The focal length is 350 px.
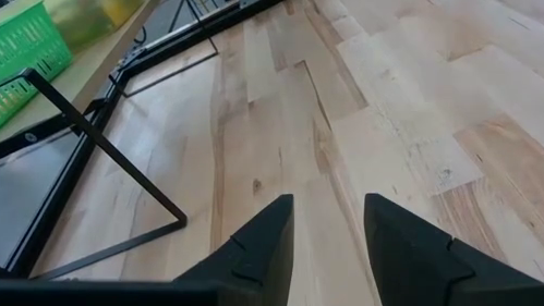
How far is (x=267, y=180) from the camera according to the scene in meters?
0.332

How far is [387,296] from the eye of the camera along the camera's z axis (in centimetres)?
8.6

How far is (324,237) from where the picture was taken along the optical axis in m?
0.257

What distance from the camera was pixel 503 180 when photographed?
222 mm

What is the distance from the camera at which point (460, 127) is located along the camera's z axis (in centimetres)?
26.9

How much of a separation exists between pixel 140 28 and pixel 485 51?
1.183 ft

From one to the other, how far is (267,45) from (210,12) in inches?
11.36

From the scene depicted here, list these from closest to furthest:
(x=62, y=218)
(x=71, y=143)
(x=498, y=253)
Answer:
(x=498, y=253) → (x=62, y=218) → (x=71, y=143)

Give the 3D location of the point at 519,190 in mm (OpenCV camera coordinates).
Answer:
(158, 24, 213)

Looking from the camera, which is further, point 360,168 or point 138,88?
point 138,88

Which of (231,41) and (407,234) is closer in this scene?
(407,234)

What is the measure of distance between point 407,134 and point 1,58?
31.6cm

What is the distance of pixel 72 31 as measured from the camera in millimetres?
373

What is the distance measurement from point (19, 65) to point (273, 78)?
10.78 inches

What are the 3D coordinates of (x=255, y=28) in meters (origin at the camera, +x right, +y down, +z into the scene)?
(-0.029, -0.227, 0.642)

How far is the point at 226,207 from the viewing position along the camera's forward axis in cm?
33.1

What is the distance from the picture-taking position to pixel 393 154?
11.12 inches

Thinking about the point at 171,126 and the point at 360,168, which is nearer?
the point at 360,168

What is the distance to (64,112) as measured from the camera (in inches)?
9.74

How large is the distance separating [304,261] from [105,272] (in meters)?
0.207

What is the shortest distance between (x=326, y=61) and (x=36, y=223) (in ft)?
1.317

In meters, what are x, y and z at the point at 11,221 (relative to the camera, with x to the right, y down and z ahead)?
(-0.332, 0.088, 0.476)

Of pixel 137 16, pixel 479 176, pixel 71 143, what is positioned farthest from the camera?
pixel 71 143
